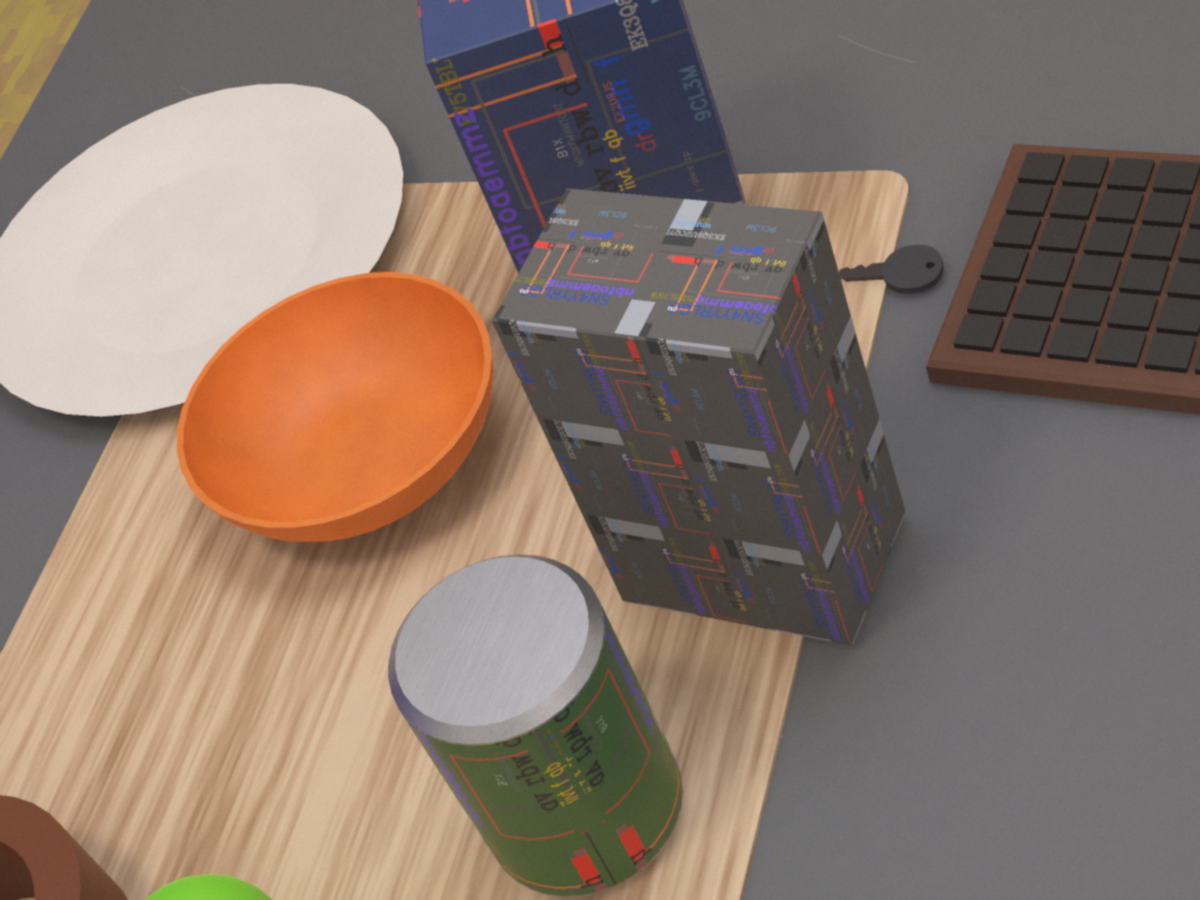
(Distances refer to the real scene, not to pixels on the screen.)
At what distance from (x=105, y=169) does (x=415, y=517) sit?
1.059 ft

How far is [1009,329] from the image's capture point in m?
0.813

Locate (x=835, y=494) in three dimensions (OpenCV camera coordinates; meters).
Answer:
(0.083, 0.016, 0.716)

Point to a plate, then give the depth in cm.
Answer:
[187, 241], 101.7 cm

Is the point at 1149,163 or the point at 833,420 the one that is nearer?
the point at 833,420

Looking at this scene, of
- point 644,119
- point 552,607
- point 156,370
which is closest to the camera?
point 552,607

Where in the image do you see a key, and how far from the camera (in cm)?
[902,270], 86.6 cm

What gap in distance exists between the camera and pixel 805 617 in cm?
75.1

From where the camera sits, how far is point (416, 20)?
1.095 metres

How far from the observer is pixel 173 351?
0.965 metres

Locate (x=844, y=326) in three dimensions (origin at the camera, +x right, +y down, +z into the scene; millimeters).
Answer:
(84, -42, 702)

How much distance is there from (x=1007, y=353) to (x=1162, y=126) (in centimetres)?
15.2

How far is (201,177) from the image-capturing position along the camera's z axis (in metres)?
1.048

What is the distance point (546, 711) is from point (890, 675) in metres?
0.162

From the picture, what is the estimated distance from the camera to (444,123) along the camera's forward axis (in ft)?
3.382

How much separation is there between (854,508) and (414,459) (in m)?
0.221

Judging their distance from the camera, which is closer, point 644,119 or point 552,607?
point 552,607

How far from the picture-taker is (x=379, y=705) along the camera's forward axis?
31.48 inches

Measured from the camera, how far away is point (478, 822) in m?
0.695
